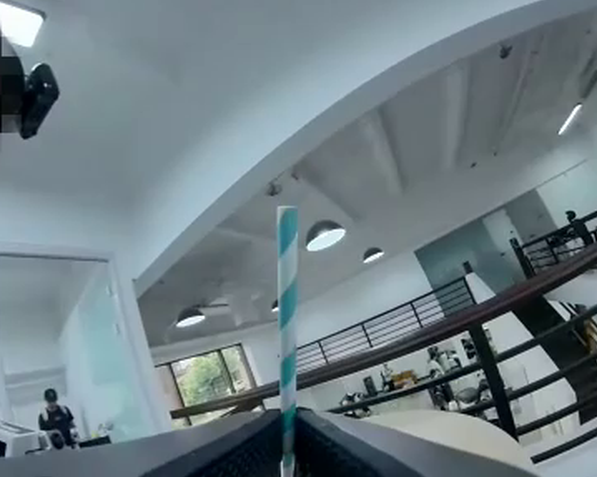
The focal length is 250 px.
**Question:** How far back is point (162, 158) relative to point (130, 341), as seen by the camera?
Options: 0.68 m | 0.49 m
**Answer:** 0.49 m

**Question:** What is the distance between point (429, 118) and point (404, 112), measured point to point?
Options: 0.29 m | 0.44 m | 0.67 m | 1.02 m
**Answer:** 0.67 m

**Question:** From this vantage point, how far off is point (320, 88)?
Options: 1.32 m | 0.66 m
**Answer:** 1.32 m

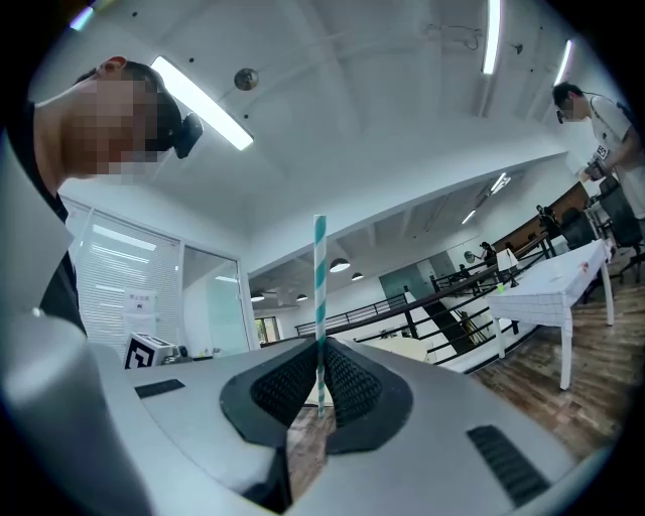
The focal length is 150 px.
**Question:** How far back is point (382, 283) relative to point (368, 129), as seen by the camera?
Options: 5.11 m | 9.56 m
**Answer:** 5.11 m

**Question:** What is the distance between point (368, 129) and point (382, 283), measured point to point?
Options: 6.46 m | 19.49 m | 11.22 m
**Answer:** 6.46 m

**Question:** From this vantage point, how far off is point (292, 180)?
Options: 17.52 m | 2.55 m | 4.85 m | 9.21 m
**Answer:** 2.55 m

